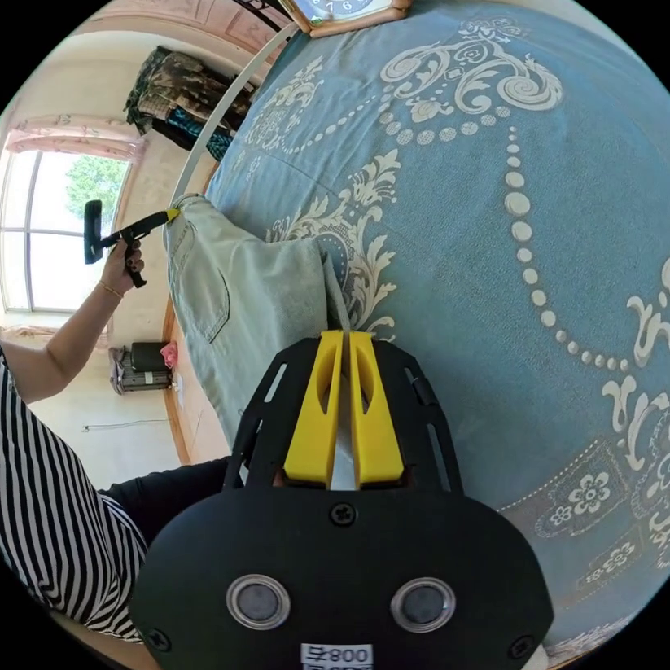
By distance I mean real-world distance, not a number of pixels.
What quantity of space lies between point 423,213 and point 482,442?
0.133 m

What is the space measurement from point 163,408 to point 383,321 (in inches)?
116.96

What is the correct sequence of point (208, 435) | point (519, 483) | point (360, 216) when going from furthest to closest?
1. point (208, 435)
2. point (360, 216)
3. point (519, 483)

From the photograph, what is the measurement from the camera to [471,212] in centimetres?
10.0

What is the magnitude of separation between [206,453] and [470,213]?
2.147 meters

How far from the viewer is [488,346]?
9.8 centimetres

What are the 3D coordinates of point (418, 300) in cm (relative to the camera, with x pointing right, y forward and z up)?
(4.7, 12.3, 2.0)

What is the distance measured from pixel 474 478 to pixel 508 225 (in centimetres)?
13.6

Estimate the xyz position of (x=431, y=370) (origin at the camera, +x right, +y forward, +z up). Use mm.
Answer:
(52, 117, -19)

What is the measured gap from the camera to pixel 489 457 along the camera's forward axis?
0.092 m

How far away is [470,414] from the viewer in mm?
101

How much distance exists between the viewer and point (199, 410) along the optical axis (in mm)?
1618

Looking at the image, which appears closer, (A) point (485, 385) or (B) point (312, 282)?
(A) point (485, 385)

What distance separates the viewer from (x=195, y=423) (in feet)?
5.617

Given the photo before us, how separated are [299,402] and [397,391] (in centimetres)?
3.7

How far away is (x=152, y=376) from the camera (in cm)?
209.3

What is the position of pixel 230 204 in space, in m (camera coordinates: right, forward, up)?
(-0.164, 0.302, 0.203)

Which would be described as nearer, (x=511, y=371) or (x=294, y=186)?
(x=511, y=371)

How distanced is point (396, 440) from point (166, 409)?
9.807 feet

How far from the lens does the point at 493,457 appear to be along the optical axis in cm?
9.0

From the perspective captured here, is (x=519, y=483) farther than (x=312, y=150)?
No

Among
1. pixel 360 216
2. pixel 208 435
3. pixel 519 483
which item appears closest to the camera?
pixel 519 483

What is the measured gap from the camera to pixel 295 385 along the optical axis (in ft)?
0.279
